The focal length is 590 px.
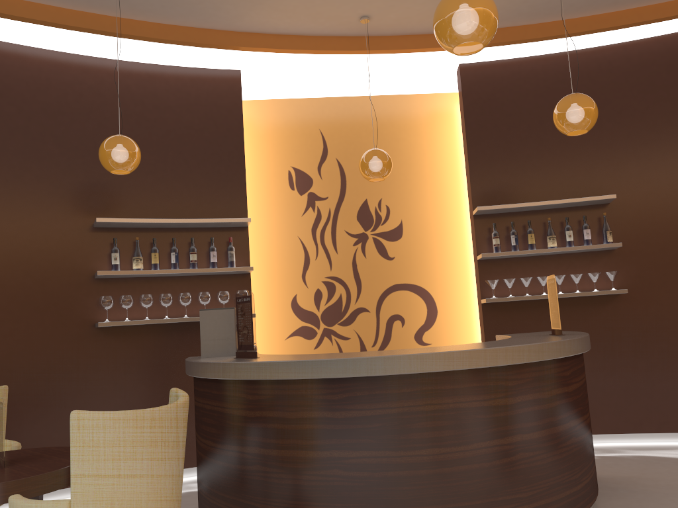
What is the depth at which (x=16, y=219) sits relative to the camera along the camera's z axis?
4.80 meters

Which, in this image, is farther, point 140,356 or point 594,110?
point 140,356

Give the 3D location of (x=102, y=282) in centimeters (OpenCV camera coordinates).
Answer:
(-204, 25, 507)

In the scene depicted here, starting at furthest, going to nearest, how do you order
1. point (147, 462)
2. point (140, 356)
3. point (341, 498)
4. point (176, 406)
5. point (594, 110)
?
point (140, 356)
point (594, 110)
point (341, 498)
point (176, 406)
point (147, 462)

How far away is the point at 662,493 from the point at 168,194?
4.56m

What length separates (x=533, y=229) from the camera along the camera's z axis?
570cm

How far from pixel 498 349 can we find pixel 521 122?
3.39 metres

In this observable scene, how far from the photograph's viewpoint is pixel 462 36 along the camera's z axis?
2626 millimetres

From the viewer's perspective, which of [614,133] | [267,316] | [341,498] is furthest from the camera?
[267,316]

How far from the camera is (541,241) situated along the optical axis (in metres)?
5.67

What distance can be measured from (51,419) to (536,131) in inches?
200

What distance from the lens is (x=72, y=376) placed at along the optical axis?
486cm

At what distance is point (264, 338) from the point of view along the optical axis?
20.5 feet

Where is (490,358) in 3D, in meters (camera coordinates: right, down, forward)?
(0.80, 0.55, 3.10)

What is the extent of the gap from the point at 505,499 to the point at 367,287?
3463 mm

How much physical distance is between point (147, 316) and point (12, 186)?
153 cm

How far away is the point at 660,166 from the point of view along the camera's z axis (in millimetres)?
5504

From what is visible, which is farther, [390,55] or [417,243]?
[417,243]

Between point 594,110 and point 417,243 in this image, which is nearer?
point 594,110

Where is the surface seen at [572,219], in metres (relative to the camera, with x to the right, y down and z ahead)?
(2.24, -0.33, 5.65)

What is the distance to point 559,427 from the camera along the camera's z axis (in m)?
3.36

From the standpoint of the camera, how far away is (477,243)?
574 cm

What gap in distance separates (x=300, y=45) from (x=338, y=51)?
14.6 inches
